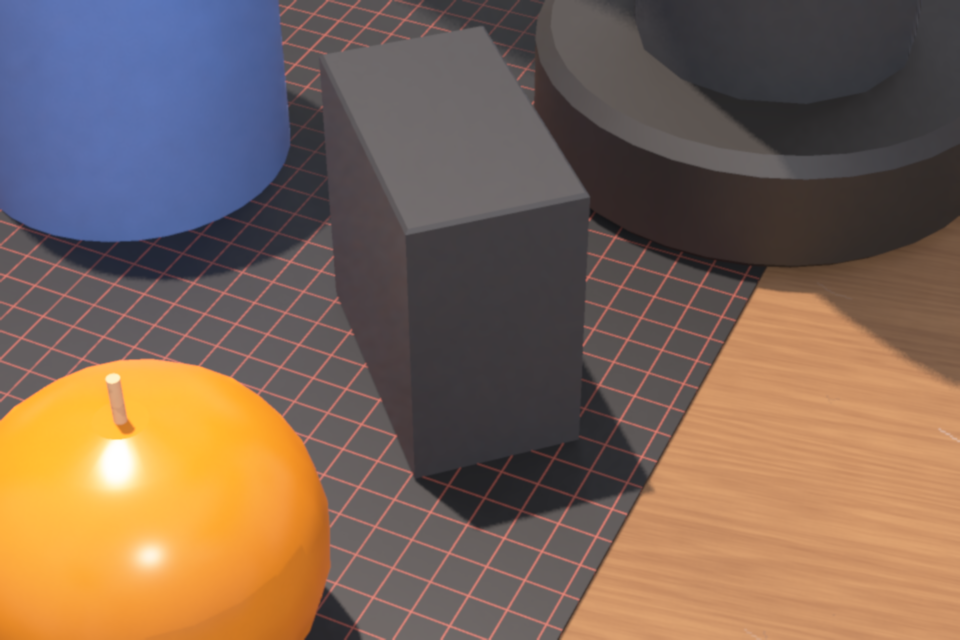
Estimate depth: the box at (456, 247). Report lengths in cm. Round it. 36 centimetres
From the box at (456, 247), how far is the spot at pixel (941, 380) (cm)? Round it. 14 centimetres
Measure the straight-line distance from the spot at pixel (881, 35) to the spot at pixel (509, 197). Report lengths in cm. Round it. 13 centimetres
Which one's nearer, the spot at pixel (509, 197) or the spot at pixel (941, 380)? the spot at pixel (509, 197)
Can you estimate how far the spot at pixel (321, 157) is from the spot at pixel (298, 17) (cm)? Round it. 7 centimetres
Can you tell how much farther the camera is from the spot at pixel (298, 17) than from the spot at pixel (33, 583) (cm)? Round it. 24 centimetres
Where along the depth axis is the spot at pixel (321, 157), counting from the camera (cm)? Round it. 50 centimetres
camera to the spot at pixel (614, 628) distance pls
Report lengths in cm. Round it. 37 centimetres
